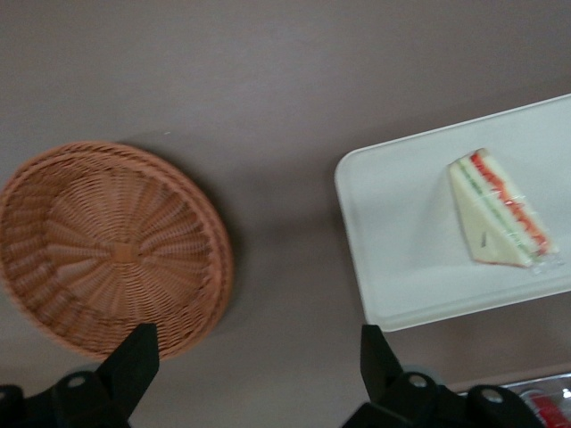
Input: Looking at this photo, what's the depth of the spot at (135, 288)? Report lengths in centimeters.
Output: approximately 47.1 centimetres
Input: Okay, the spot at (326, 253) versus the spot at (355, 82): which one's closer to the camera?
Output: the spot at (355, 82)
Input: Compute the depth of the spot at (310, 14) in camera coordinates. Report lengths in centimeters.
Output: approximately 38.3 centimetres
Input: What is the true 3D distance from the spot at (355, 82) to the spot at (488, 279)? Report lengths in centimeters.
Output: approximately 32.3 centimetres
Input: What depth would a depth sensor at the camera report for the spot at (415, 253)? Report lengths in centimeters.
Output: approximately 46.6 centimetres
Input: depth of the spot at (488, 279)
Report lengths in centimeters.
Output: approximately 47.7 centimetres
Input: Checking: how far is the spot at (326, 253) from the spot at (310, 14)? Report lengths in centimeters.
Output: approximately 28.8 centimetres
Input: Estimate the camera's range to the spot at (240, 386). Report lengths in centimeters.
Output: approximately 53.5 centimetres
